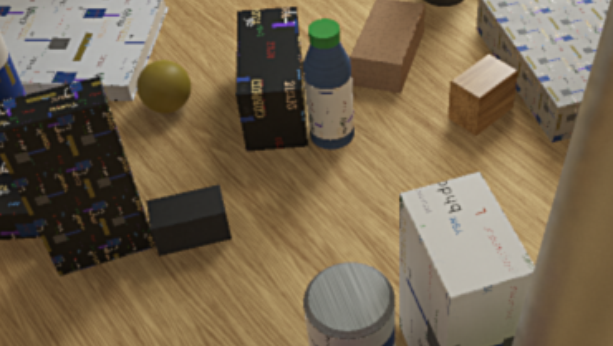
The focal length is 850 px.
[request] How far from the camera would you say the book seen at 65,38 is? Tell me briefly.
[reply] In this image, the depth of the book seen at 65,38 is roughly 100.7 centimeters.
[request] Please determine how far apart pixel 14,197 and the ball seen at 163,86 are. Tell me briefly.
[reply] Pixel 14,197 and the ball seen at 163,86 are 18.4 centimeters apart.
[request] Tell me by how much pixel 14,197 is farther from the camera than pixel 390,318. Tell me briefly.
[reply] The depth of pixel 14,197 exceeds that of pixel 390,318 by 21.8 centimeters.
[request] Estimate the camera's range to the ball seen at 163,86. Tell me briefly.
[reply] The distance between the lens and the ball seen at 163,86 is 90.0 centimeters.
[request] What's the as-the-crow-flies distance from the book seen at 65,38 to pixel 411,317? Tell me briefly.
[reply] The straight-line distance between the book seen at 65,38 and pixel 411,317 is 55.7 centimeters.
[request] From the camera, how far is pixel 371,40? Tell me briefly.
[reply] The depth of pixel 371,40 is 93.6 centimeters.
